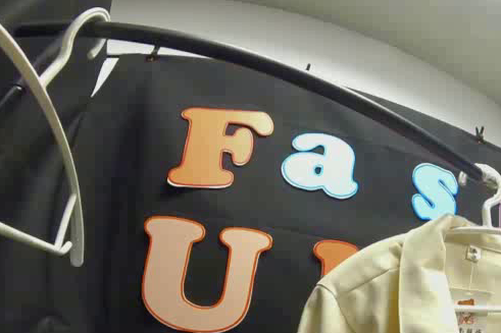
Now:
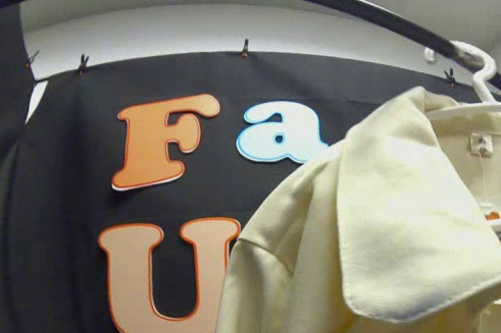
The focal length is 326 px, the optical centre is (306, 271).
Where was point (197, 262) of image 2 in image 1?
[229, 263]
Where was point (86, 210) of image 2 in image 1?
[135, 193]
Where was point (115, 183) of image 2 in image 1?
[171, 178]
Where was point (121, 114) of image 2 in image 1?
[185, 113]
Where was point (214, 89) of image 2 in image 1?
[272, 108]
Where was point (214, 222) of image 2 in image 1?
[252, 233]
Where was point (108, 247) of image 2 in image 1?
[152, 234]
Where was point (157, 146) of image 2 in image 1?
[213, 152]
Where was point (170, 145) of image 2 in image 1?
[225, 154]
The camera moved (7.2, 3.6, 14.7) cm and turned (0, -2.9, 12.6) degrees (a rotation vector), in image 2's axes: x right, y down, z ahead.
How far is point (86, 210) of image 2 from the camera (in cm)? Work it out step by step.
Same point in image 1: (135, 193)
Lens distortion: too large to triangulate
Depth ≈ 63.9 cm
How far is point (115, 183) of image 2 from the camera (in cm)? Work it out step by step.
Same point in image 1: (171, 178)
Lens distortion: too large to triangulate
Depth ≈ 64.3 cm
